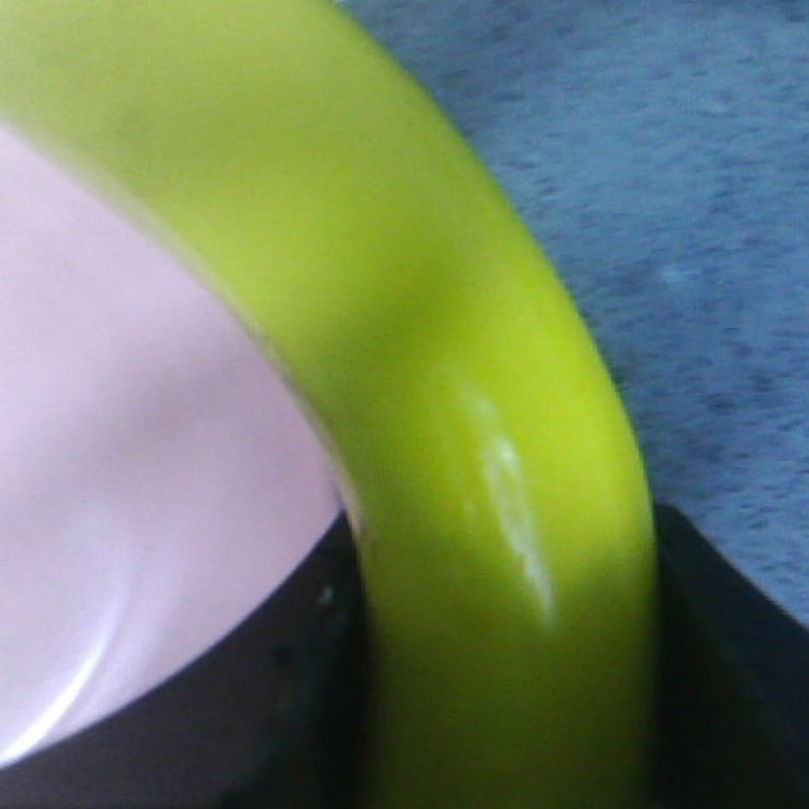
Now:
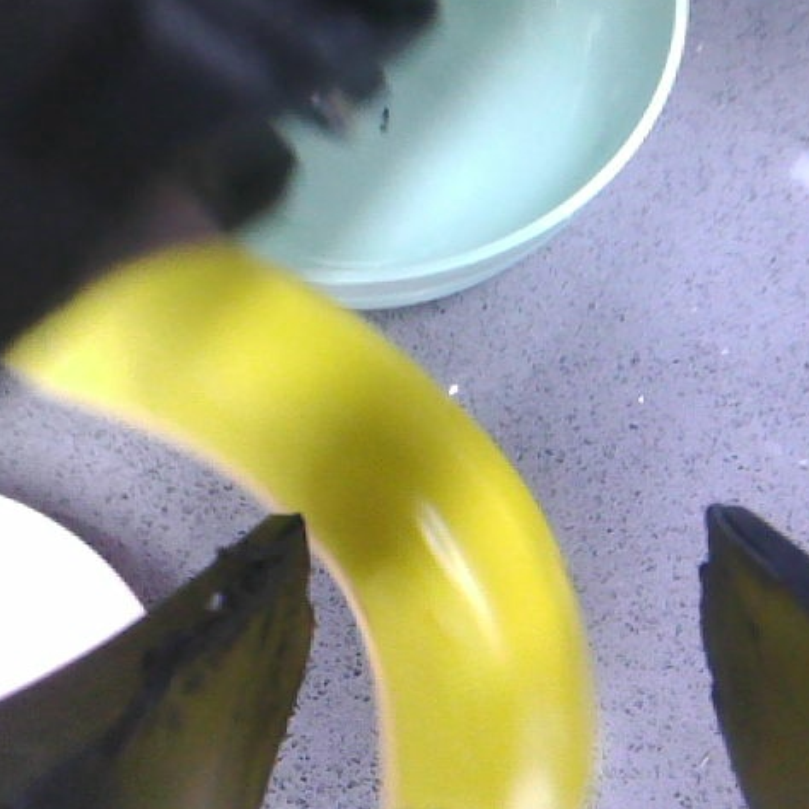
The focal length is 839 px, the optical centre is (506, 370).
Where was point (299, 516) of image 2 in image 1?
on the gripper
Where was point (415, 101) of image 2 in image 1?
out of view
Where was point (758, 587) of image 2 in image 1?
on the gripper
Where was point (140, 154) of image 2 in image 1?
moved
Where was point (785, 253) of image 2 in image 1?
out of view
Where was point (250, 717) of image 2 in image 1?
on the gripper
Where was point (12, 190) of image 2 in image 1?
moved
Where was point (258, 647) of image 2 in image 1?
on the gripper
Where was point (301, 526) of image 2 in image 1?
on the gripper
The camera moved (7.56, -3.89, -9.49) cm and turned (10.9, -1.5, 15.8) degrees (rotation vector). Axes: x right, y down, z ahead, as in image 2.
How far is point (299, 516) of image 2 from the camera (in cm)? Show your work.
Same point in image 1: it moves with the camera, so can't triangulate
Depth ≈ 11.0 cm
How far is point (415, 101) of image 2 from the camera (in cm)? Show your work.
Same point in image 1: out of view, so can't triangulate
Depth ≈ 32.2 cm
